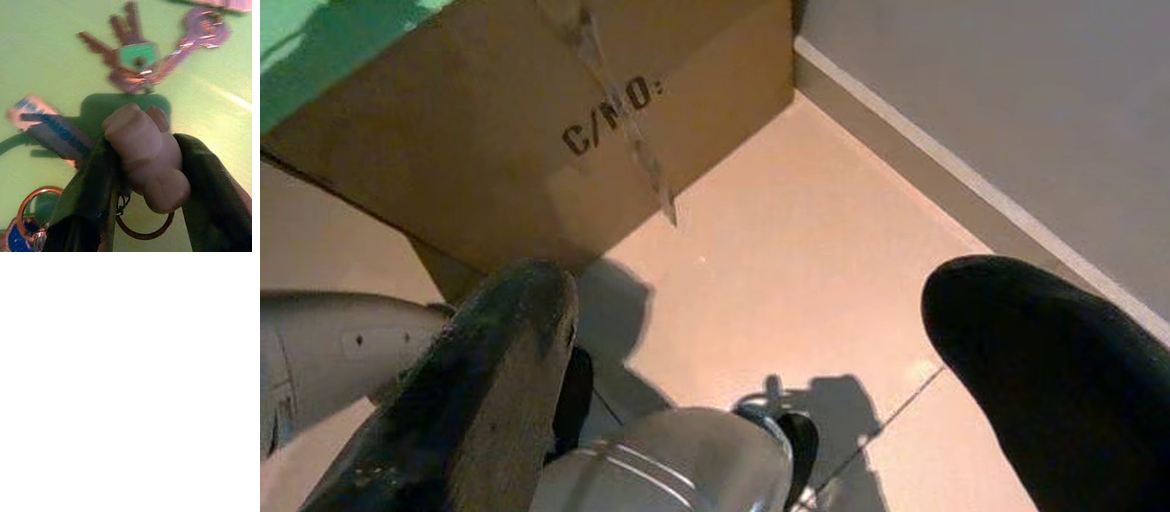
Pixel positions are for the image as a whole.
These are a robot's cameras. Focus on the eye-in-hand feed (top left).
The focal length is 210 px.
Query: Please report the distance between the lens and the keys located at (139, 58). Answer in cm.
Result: About 12 cm from the camera.
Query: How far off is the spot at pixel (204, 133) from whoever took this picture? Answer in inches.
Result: That's 5 in.
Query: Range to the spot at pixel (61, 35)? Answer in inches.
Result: It's 5 in away.
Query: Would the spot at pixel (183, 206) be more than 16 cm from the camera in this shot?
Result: No.
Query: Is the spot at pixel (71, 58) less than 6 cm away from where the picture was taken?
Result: No.
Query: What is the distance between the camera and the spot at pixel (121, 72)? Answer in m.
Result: 0.12 m or so.
